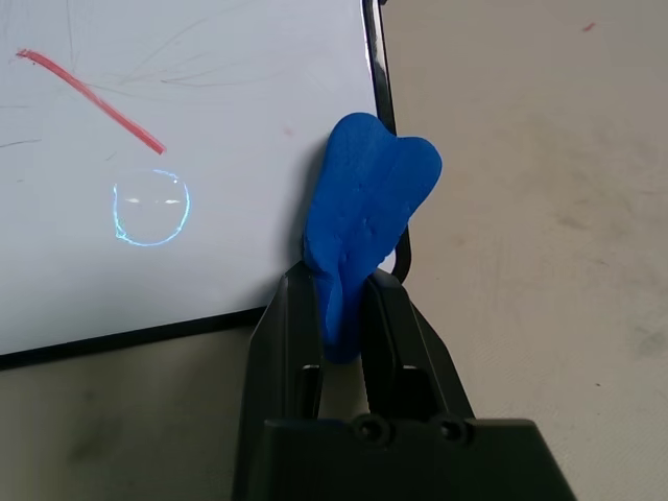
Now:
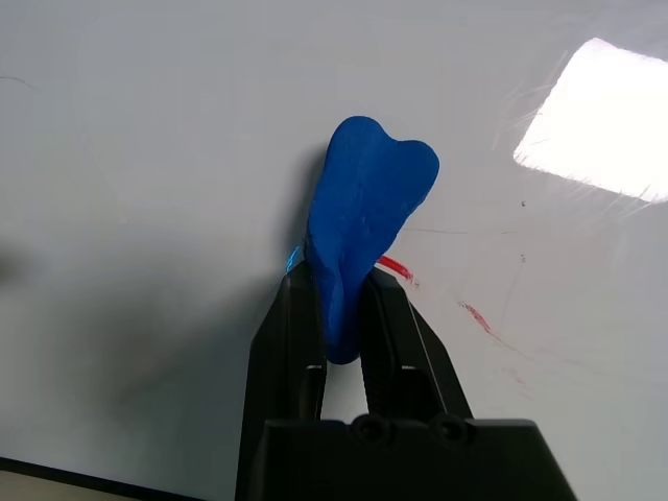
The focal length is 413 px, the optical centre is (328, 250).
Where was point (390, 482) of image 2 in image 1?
on the gripper
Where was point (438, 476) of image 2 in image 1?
on the gripper
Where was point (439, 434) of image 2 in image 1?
on the gripper
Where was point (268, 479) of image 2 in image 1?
on the gripper
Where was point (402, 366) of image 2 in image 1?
on the gripper
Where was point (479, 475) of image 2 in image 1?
on the gripper
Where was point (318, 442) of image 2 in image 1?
on the gripper
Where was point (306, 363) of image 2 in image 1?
on the gripper
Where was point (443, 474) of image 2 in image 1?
on the gripper
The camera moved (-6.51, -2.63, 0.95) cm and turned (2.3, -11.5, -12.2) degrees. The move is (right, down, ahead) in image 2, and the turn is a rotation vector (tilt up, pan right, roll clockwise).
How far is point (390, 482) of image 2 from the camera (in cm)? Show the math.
Match in image 1: it moves with the camera, so can't triangulate
Depth ~ 5.5 cm
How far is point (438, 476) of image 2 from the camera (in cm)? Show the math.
Match in image 1: it moves with the camera, so can't triangulate
Depth ~ 5.6 cm
